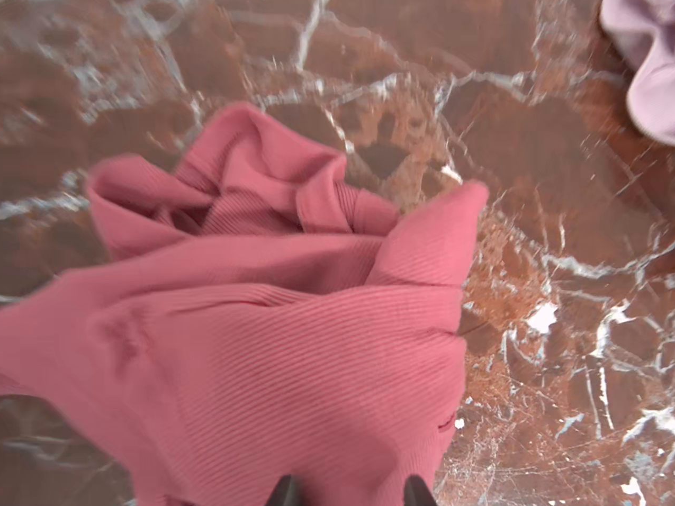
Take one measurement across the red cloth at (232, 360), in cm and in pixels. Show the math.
Real size: about 16.0 cm
Edge pixels: (35, 293), (451, 435)
Apparent size = sqrt((451 - 35)^2 + (435 - 293)^2) = 440 px
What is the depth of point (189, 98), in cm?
20.2
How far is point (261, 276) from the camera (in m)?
0.134
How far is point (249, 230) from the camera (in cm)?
17.6
